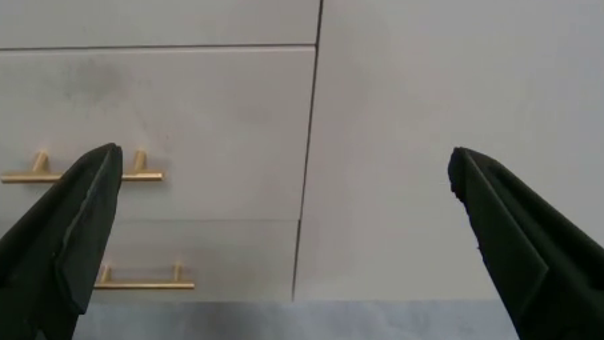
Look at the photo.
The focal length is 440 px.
[INFO] the surface at x=530, y=107 depth estimate: 39.0 centimeters
[INFO] range the surface at x=90, y=336 to the surface at x=346, y=295: 43.3 centimeters
[INFO] the surface at x=7, y=0 camera distance: 26.3 centimeters
[INFO] the surface at x=346, y=295 distance from lens: 68.4 centimeters
[INFO] the surface at x=303, y=256 depth: 58.0 centimeters
[INFO] measured depth of the surface at x=90, y=336: 69.8 centimeters
